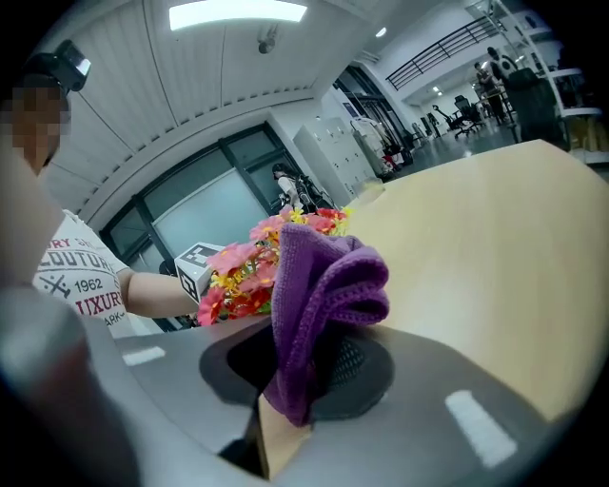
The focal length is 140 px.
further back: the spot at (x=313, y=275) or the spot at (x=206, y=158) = The spot at (x=206, y=158)
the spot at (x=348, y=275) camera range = 0.07 m
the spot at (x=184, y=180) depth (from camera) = 2.02 m
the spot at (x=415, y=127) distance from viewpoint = 3.80 m
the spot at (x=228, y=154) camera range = 2.18 m
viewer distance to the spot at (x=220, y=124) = 1.79 m
